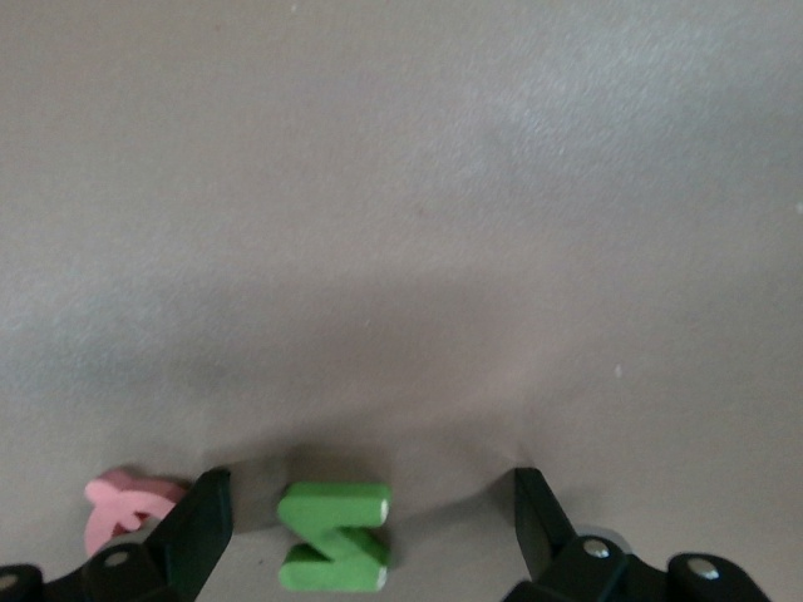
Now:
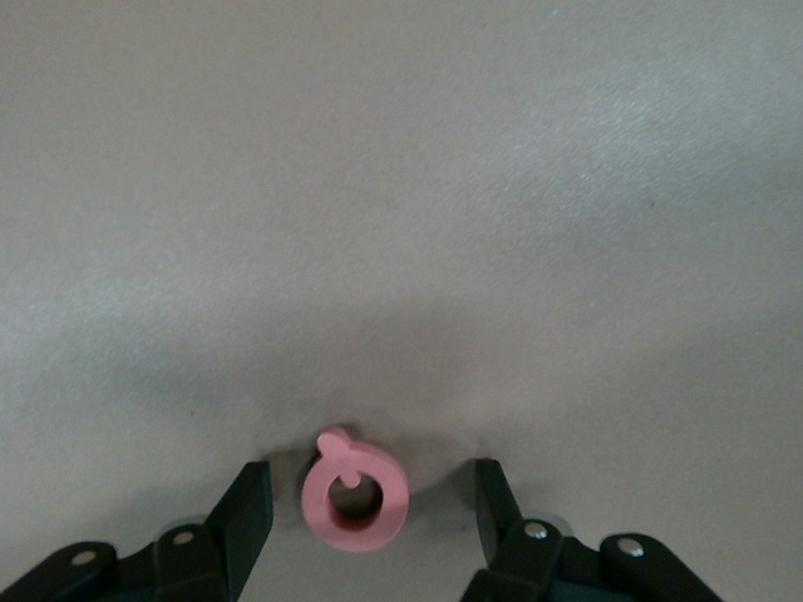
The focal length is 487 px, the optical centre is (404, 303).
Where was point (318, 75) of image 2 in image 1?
[41, 93]
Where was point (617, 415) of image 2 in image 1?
[406, 439]
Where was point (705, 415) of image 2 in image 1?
[498, 432]
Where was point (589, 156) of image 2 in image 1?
[346, 164]
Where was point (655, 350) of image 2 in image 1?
[439, 368]
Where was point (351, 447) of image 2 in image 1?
[124, 490]
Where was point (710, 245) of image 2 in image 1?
[487, 252]
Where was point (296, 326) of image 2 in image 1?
[58, 367]
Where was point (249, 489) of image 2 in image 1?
on the gripper
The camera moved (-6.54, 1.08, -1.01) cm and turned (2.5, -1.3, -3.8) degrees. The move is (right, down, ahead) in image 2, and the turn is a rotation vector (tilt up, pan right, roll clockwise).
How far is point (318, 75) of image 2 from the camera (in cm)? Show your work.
Match in image 1: (41, 93)
Lens distortion: small
Without the rotation = (41, 93) rotated by (-2.5, 1.3, 3.8) degrees = (78, 99)
Disparity in x = 78 - 318 = -240 px
Pixels from centre = 78 - 404 = -326 px
Depth = (focal length * move right - pixels from centre * move ahead) / disparity = (487 * (-6.54) - (-326) * (-1.01)) / (-240) = (-3184.98 - 329.26) / (-240) = -3514.24 / (-240) = 14.6 cm
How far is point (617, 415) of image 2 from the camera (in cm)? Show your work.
Match in image 1: (406, 439)
Lens distortion: small
Without the rotation = (406, 439) rotated by (-2.5, 1.3, 3.8) degrees = (407, 462)
Disparity in x = 407 - 617 = -210 px
Pixels from centre = 407 - 404 = 3 px
Depth = (focal length * move right - pixels from centre * move ahead) / disparity = (487 * (-6.54) - 3 * (-1.01)) / (-210) = (-3184.98 - (-3.03)) / (-210) = -3181.95 / (-210) = 15.2 cm
